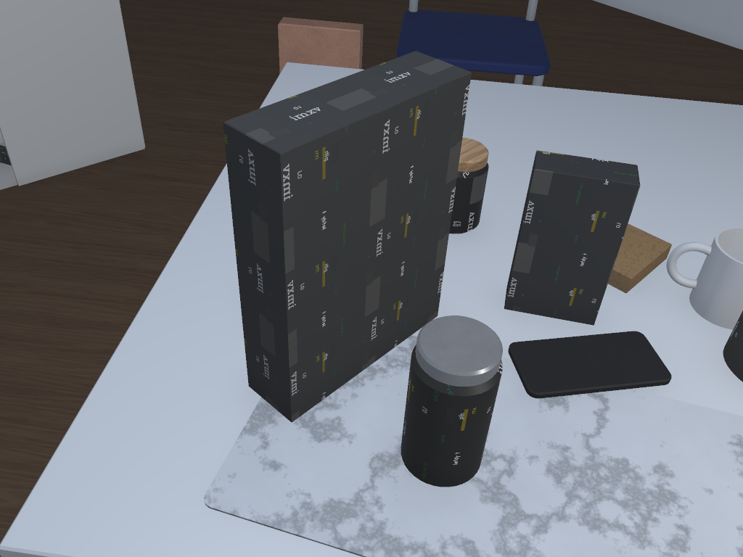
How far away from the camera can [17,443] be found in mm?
1438

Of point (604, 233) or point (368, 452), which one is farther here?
point (604, 233)

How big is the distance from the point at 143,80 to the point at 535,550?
275.1cm

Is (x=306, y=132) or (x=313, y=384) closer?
(x=306, y=132)

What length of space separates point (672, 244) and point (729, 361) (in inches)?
8.55

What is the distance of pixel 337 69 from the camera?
49.18 inches

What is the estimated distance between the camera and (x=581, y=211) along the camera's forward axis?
662 mm

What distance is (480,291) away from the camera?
779 mm

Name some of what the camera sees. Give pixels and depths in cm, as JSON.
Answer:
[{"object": "jar", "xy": [450, 399], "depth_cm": 50.2}, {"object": "box", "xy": [570, 235], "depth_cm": 68.1}]

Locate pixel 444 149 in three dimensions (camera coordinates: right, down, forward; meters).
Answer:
(0.062, -0.110, 0.595)

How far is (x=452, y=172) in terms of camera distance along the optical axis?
62.2cm

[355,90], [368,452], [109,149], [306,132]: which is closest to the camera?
[306,132]

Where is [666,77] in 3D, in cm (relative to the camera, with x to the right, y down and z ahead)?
(132.2, -89.9, 312.2)

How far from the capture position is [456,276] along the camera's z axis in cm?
79.7

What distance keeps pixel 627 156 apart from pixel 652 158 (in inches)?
1.43

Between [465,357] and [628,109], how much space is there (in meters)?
0.837

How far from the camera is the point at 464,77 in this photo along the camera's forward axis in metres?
0.565

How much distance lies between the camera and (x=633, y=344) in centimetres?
70.6
